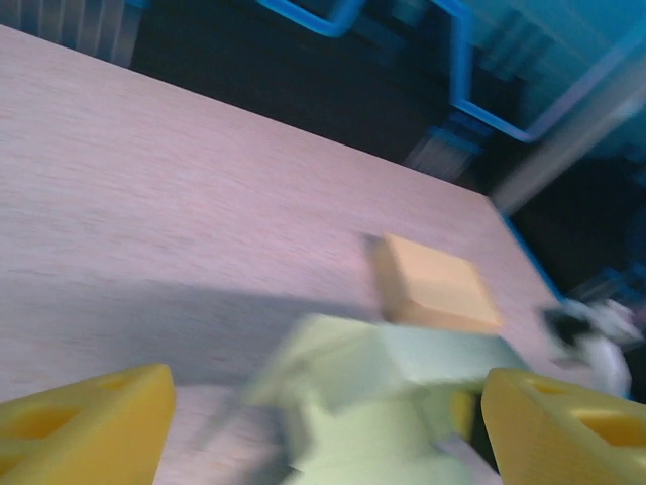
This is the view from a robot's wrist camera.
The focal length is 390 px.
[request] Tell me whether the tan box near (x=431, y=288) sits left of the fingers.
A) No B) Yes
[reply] A
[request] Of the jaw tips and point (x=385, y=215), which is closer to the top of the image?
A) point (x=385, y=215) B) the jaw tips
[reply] A
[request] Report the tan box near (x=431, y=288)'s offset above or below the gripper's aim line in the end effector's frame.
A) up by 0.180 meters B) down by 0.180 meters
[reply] B
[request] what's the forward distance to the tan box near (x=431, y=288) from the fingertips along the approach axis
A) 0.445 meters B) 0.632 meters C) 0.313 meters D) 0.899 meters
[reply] C
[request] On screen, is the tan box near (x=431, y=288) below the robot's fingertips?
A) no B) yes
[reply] A
